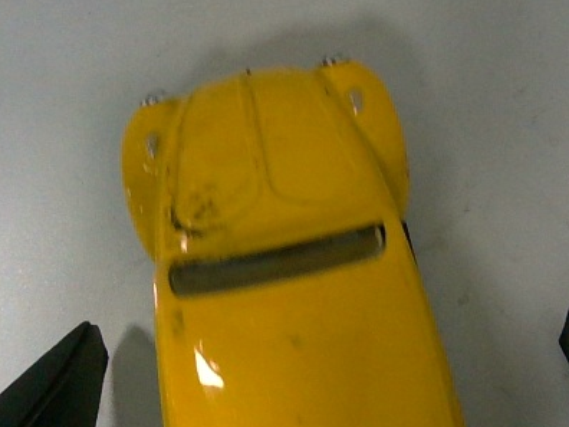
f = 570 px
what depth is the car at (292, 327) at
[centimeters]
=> 7.9 cm
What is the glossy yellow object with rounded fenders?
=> It is a toy car.
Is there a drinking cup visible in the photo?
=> No, there is no drinking cup visible in the photo.
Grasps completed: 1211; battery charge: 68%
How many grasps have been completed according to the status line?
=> According to the status line, 1211 grasps have been completed.
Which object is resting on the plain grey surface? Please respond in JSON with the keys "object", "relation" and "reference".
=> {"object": "yellow toy car", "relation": "on", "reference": "grey surface"}
